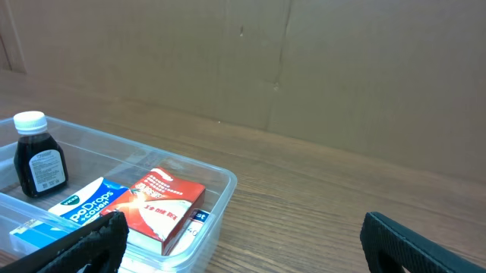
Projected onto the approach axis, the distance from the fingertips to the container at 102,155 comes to 223 mm.
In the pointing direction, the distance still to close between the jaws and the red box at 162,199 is 135 mm.
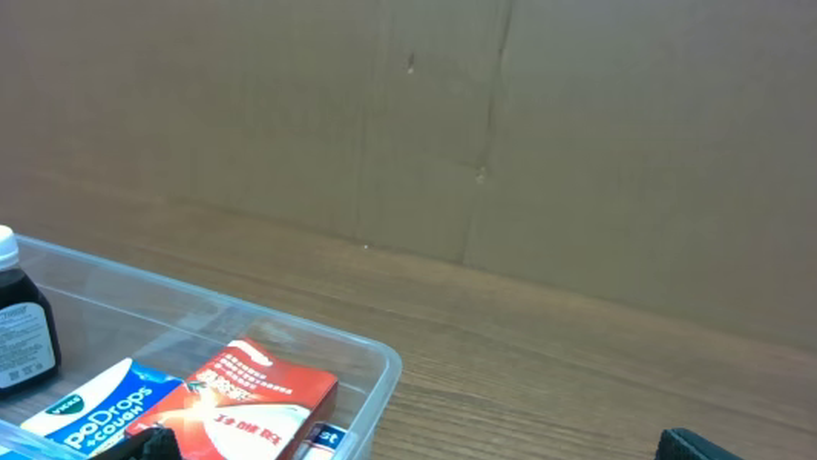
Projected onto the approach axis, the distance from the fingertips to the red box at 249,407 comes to 132 mm.
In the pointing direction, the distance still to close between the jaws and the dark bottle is 198 mm.
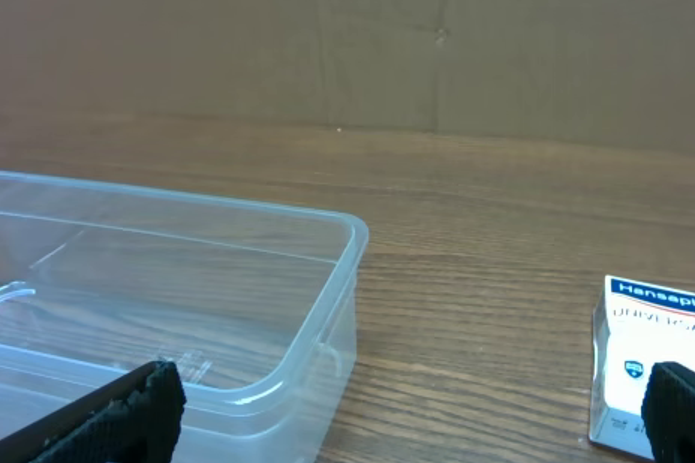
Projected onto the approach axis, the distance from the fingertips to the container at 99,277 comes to 234 mm.
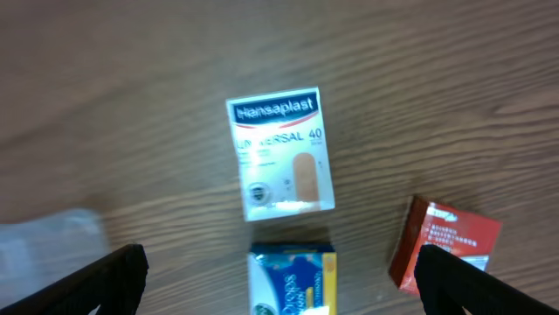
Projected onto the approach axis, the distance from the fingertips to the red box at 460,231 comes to 132 mm.
